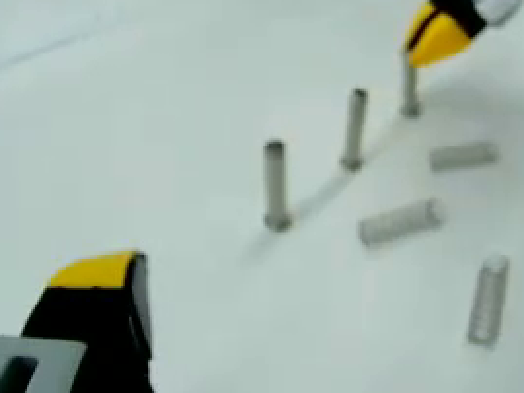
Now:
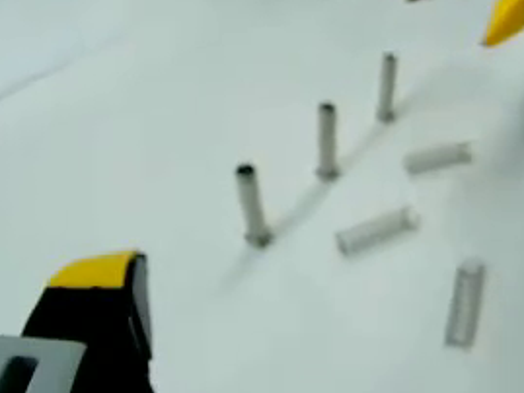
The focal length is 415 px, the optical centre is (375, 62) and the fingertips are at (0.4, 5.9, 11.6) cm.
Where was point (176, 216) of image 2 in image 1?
[192, 194]
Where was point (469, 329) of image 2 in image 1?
[492, 327]
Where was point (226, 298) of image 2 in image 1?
[242, 280]
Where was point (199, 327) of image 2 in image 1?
[211, 309]
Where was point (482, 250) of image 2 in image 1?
[506, 248]
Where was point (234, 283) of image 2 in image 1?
[251, 265]
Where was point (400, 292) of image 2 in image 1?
[421, 286]
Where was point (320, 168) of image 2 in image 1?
[344, 156]
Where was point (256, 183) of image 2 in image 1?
[284, 161]
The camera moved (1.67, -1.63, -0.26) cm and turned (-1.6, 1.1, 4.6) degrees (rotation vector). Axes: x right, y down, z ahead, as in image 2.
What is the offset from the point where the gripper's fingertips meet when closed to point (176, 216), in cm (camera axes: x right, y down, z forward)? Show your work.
Same point in image 1: (192, 194)
Lens distortion: too large to triangulate
Estimated depth ~ 23.6 cm
Right of the camera ~ -13.0 cm
Down from the camera ~ 10.1 cm
Offset = (right, down, depth) - fingertips = (-13.0, 10.1, 23.6) - (0.4, 5.9, 11.6) = (-13.4, 4.2, 12.0) cm
If I closed now, would that point be between the fingertips? no
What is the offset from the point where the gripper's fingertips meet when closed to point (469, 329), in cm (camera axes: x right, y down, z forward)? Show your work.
Same point in image 1: (492, 327)
Lens distortion: too large to triangulate
Estimated depth ~ 18.2 cm
Right of the camera ~ 5.0 cm
Down from the camera ~ 14.1 cm
Offset = (right, down, depth) - fingertips = (5.0, 14.1, 18.2) - (0.4, 5.9, 11.6) = (4.6, 8.2, 6.6) cm
If I closed now, would that point be between the fingertips? no
